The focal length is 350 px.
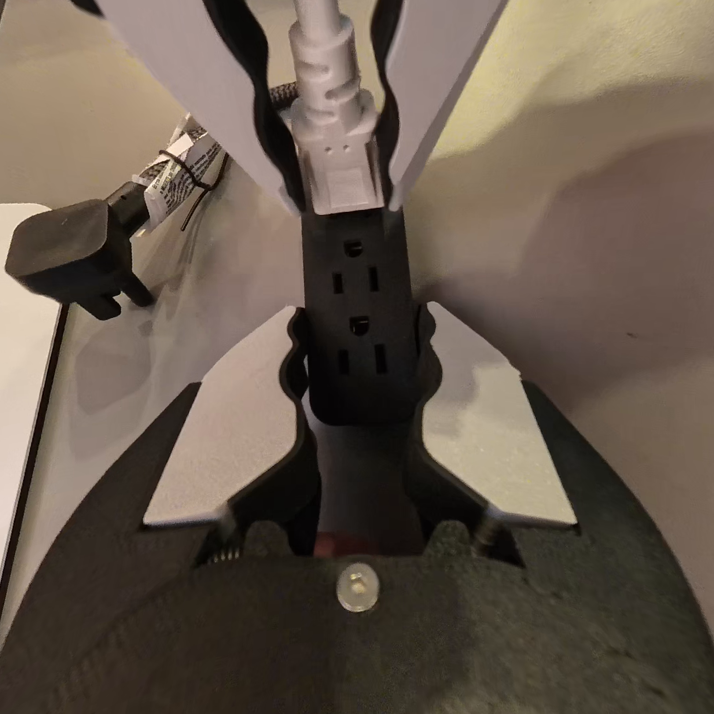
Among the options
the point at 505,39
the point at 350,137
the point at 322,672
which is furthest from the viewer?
the point at 505,39

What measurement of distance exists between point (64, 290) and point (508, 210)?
173 mm

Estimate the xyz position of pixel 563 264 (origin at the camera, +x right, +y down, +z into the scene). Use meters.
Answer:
(0.083, -0.038, 0.139)

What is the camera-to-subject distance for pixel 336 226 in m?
0.129

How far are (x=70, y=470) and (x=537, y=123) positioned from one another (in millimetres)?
251

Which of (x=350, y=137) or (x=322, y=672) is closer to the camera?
(x=322, y=672)

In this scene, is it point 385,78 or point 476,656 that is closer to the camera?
point 476,656

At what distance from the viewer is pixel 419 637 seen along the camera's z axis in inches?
1.81

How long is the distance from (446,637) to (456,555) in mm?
12

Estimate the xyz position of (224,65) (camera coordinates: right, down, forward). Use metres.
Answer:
(-0.026, -0.057, 0.067)

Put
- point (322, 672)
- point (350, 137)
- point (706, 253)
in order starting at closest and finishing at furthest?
point (322, 672)
point (350, 137)
point (706, 253)

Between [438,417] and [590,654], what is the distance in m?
0.044

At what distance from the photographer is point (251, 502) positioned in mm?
66

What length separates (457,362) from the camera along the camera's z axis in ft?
0.315

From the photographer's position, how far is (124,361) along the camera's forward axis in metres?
0.160

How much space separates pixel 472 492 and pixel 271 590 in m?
0.037

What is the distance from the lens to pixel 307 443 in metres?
0.078

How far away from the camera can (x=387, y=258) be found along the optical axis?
12.5cm

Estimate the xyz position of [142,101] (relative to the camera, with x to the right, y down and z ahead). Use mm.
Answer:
(-111, -134, 179)

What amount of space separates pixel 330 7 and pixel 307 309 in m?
0.081

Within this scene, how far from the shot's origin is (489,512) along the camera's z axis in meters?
0.063

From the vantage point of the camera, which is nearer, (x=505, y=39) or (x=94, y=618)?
(x=94, y=618)

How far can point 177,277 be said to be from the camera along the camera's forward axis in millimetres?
162
